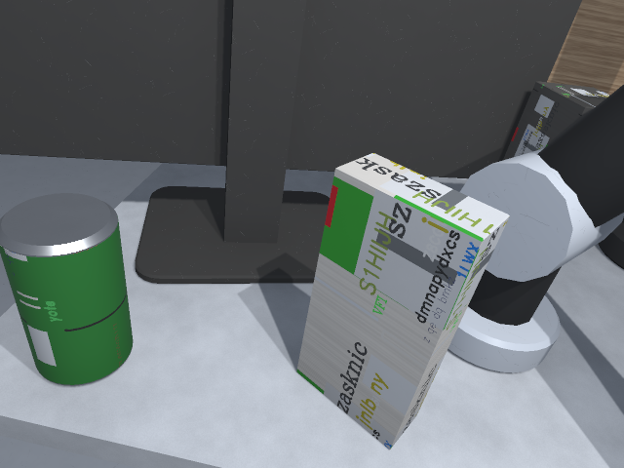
The direct distance between the monitor at x=347, y=106 and the box at x=391, y=290 works out to 0.229 m.
The z-distance from the camera to the spot at pixel x=135, y=334 is 0.357 m.
Looking at the monitor at x=347, y=106 and the can at x=68, y=285, the camera sits closer to the can.
Between the spot at pixel x=258, y=195 and the spot at pixel x=349, y=248, the distance is 0.190 m.
